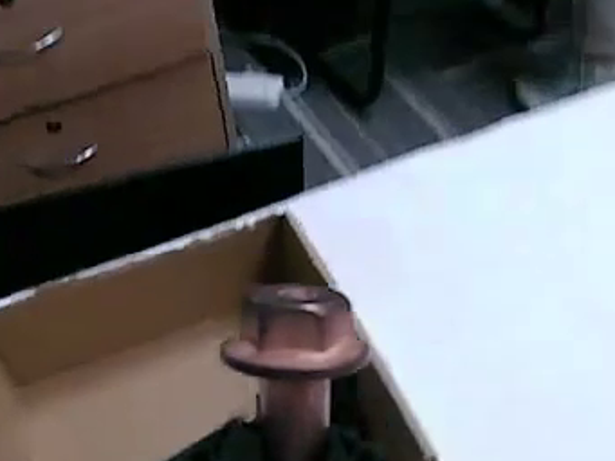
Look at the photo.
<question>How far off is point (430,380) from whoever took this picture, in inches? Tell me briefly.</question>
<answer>From where the picture was taken, point (430,380) is about 15.1 inches away.</answer>
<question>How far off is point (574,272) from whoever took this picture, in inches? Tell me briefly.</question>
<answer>From where the picture was taken, point (574,272) is about 16.9 inches away.</answer>
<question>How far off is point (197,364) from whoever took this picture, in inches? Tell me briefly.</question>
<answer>From where the picture was taken, point (197,364) is about 15.6 inches away.</answer>
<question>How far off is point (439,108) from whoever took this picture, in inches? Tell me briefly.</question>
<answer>From where the picture was taken, point (439,108) is about 80.9 inches away.</answer>
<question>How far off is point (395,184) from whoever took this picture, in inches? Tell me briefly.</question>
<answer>From where the picture was taken, point (395,184) is about 19.5 inches away.</answer>
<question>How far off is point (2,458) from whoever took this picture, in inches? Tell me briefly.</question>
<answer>From where the picture was taken, point (2,458) is about 12.4 inches away.</answer>
